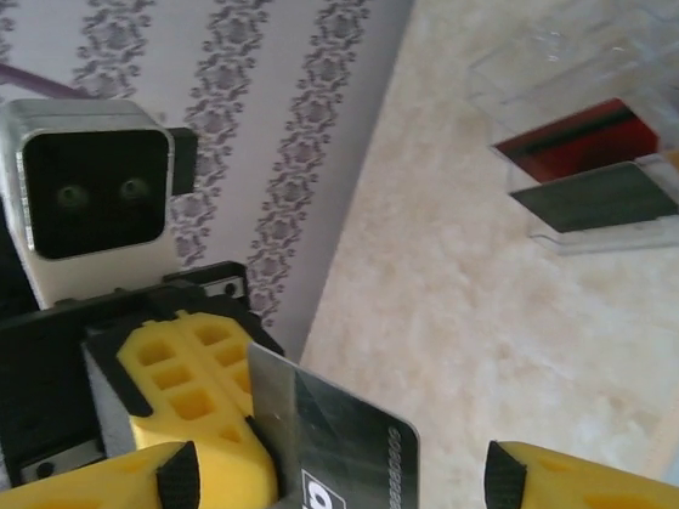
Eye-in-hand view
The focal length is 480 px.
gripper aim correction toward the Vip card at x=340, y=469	Left: 0.0 inches / down: 0.2 inches.
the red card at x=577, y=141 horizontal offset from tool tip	Right: 5.2 inches.
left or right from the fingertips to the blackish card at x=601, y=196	Right.
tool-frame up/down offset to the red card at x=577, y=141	Up: 1.2 inches.
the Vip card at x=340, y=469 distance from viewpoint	3.9 inches.
